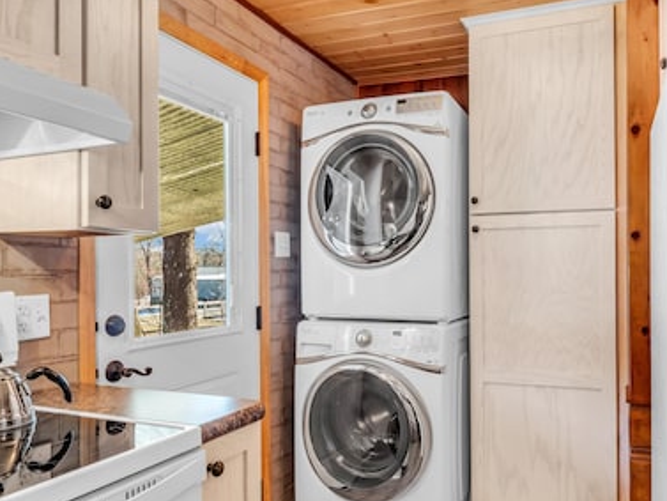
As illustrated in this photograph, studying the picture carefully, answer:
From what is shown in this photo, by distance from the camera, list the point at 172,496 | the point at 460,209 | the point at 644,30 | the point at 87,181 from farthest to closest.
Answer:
1. the point at 460,209
2. the point at 644,30
3. the point at 87,181
4. the point at 172,496

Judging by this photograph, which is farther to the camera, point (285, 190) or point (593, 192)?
point (285, 190)

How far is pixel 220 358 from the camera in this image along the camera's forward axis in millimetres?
2463

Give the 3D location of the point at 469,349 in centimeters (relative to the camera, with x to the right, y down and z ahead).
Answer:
(62, 45, 265)

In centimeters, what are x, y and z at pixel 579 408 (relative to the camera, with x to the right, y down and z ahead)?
(102, 65, 237)

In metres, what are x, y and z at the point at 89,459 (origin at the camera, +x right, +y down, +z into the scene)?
(-0.42, 0.36, 1.06)

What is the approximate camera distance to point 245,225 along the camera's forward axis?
8.63 ft

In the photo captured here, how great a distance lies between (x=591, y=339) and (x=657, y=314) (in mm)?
688

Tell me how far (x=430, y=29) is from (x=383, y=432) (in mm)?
1897

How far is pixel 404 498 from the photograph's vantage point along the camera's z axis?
242 cm

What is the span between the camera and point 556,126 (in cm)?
248

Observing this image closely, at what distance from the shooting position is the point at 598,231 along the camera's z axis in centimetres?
239

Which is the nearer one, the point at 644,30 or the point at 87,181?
the point at 87,181

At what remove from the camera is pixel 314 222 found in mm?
2685

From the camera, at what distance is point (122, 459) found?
1077 mm

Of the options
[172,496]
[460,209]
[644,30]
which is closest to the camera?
[172,496]

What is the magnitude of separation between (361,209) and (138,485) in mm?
1748

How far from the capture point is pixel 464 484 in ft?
8.56

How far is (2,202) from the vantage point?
1611 mm

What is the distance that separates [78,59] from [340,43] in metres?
1.84

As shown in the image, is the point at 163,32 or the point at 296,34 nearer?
the point at 163,32

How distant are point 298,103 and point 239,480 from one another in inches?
80.6

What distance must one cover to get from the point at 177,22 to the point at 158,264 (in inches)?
34.5
